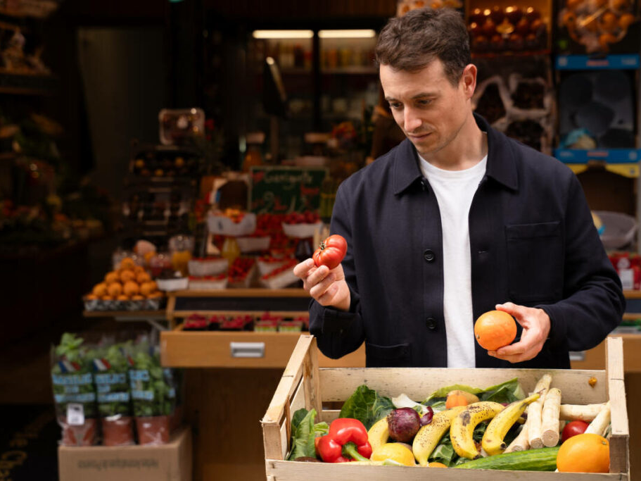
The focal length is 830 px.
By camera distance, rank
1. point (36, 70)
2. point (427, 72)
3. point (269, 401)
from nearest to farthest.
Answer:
point (427, 72)
point (269, 401)
point (36, 70)

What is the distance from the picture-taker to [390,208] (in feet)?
6.22

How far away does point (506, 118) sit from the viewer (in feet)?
13.6

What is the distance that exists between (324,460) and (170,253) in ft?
10.8

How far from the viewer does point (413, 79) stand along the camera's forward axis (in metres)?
1.62

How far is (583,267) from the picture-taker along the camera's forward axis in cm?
185

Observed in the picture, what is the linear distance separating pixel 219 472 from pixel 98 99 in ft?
25.9

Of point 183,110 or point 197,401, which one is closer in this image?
point 197,401

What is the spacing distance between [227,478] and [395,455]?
2794 mm

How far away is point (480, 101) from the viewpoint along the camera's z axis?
13.7 feet

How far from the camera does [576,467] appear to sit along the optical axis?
4.25 ft

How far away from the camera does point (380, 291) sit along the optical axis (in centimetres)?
191

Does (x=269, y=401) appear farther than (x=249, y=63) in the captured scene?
No

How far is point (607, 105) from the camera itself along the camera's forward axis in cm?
424

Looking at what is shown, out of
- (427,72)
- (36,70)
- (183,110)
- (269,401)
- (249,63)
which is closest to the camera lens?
(427,72)

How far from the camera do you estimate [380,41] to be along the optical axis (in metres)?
1.68

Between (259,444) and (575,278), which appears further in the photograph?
(259,444)

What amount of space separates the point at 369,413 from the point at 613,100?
10.3 feet

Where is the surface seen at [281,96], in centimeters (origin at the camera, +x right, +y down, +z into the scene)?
(-33, -120, 694)

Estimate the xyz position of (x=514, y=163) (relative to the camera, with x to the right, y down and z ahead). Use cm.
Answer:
(44, -17, 187)

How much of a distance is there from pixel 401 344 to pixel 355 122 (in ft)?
25.9

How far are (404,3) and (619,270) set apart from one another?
5.69 feet

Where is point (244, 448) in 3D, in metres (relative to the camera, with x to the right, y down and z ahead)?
(-0.37, 1.01, 4.02)
